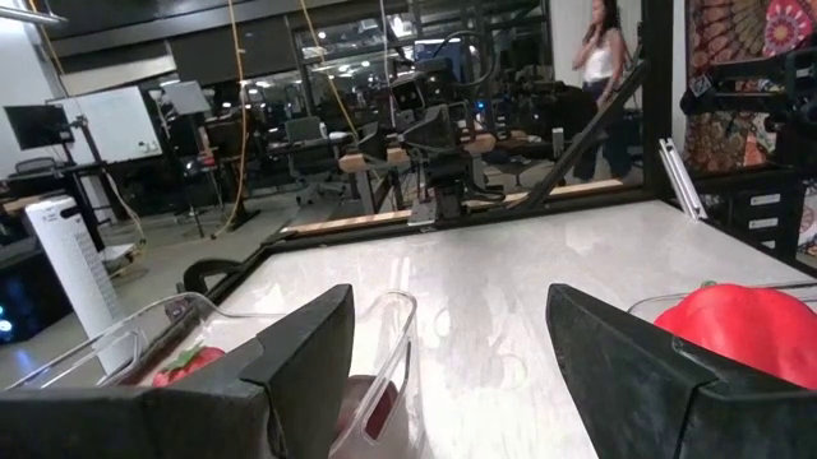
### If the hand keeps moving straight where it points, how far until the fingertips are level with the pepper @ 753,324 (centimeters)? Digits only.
6.4

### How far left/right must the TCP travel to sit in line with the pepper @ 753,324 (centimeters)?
right: 14.4

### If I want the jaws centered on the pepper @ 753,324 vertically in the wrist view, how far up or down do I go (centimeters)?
down: 4.7

